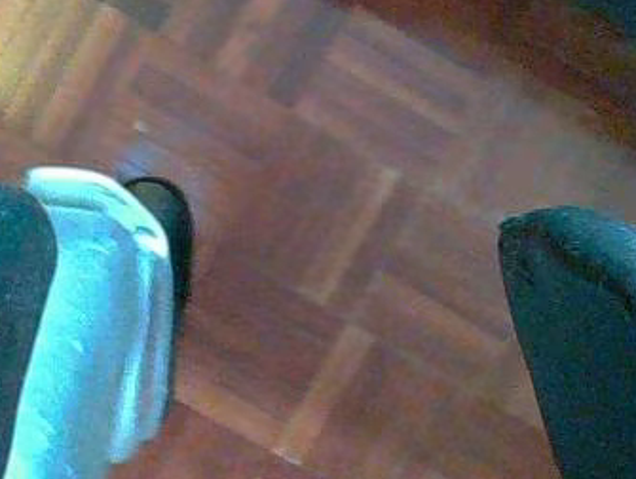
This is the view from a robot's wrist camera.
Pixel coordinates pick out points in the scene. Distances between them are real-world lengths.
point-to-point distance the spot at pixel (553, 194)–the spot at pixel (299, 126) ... 23.1 cm
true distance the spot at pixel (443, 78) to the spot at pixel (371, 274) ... 17.8 cm
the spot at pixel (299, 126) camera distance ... 64.3 cm
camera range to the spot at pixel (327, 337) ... 67.2 cm
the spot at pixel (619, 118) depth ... 68.2 cm
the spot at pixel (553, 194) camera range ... 68.5 cm
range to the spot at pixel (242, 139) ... 63.8 cm
